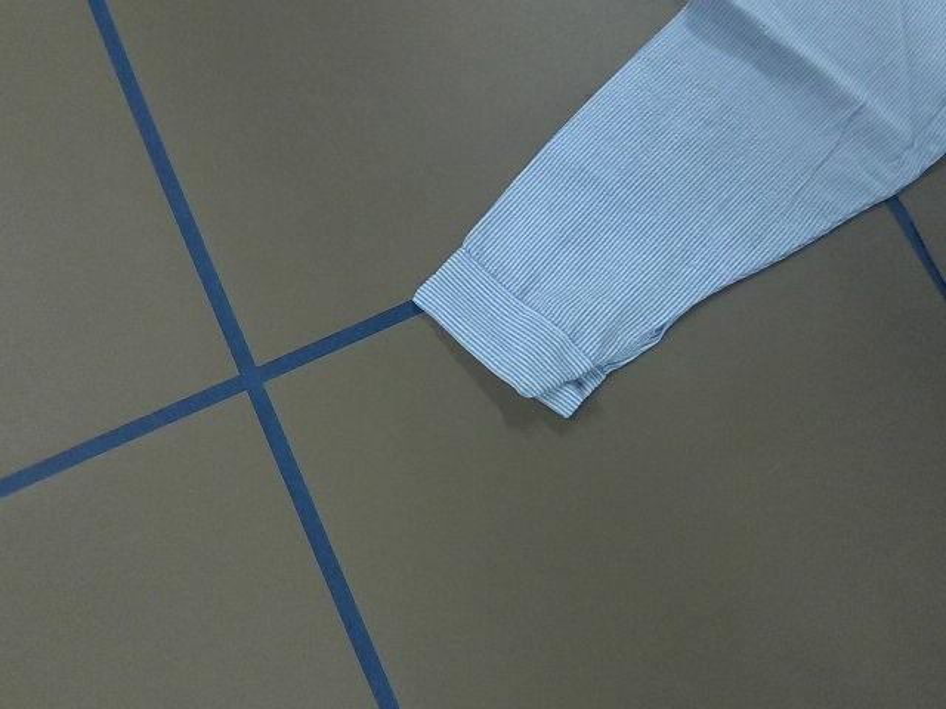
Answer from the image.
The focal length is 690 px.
Question: Give me a length estimate for the cuff. [mm]
Answer: around 112 millimeters

Question: What's the grasp width for the cuff? [mm]
Answer: around 42 millimeters

Question: camera to the cuff distance pls
[mm]
Answer: around 390 millimeters

